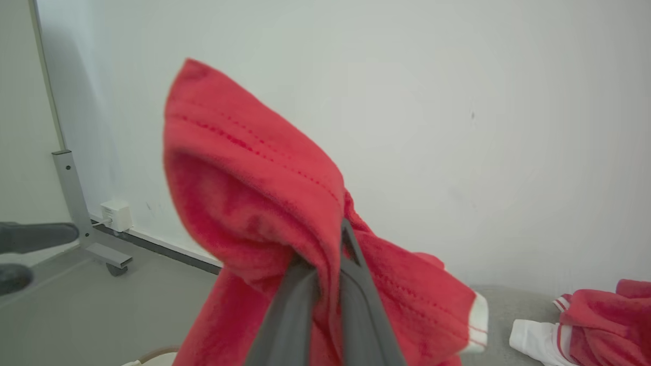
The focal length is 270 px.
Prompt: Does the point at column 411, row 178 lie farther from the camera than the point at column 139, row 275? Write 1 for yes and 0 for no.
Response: 0

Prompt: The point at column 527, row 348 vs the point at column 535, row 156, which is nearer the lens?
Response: The point at column 527, row 348.

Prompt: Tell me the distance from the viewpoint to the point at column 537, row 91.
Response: 44.1 cm.

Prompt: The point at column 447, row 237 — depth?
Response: 56.0 cm.

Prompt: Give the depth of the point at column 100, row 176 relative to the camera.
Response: 91.8 cm.

